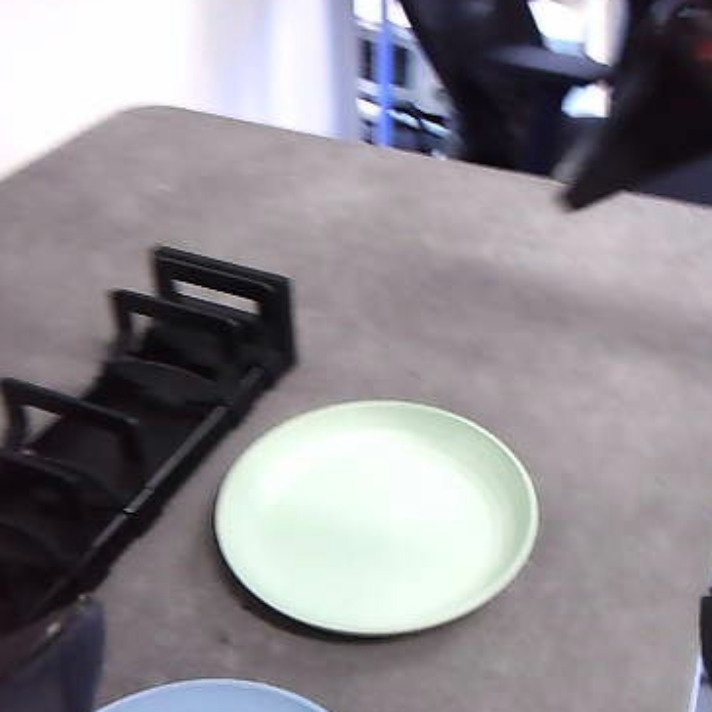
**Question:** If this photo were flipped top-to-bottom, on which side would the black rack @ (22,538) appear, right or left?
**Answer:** left

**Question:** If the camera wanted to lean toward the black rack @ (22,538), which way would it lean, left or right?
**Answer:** left

